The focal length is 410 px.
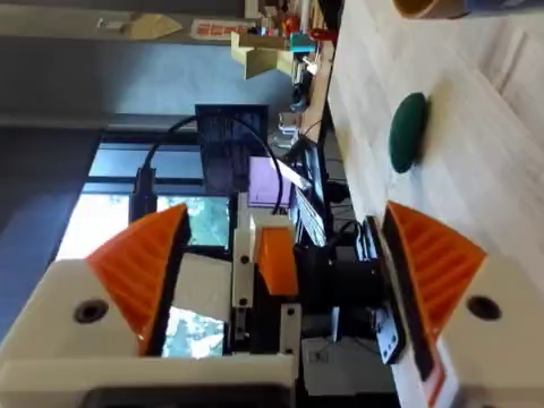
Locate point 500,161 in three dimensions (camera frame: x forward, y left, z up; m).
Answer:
(0.308, -0.171, 0.032)

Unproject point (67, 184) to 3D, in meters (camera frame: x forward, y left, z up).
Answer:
(3.100, 1.522, 0.149)

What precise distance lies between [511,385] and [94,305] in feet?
0.348

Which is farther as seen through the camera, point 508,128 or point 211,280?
point 211,280

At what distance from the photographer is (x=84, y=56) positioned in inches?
103.01

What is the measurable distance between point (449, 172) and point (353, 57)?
0.448 meters

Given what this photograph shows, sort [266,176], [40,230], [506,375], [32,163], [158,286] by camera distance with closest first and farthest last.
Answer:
[506,375], [158,286], [266,176], [40,230], [32,163]

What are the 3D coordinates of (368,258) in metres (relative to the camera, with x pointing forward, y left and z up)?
(0.577, -0.135, -0.077)

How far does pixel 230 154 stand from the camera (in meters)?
2.146

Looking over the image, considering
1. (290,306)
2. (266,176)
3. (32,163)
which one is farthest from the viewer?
(32,163)

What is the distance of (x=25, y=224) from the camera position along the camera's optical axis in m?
2.827

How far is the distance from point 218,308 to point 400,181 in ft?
0.876

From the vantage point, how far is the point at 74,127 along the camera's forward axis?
137.17 inches

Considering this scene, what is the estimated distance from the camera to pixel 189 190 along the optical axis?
3.356m

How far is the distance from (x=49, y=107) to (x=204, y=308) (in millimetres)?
3323

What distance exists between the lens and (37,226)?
2831mm

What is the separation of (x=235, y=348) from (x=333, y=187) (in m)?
0.649

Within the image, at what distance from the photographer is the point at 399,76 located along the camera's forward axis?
1.699ft

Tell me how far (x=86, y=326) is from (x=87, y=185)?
349.6 centimetres

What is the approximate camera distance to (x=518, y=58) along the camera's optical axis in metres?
0.288

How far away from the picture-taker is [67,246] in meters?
2.994

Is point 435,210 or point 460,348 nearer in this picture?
point 460,348
